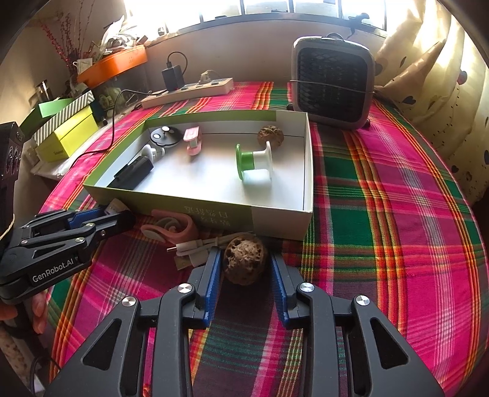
width of the walnut at (x=245, y=254), in cm?

2.4

how far is the power strip at (x=221, y=86) from the walnut at (x=245, y=254) in real life
(in cm)

39.0

How far is the power strip at (x=221, y=86) from where the picture was taken, in cm?

35.8

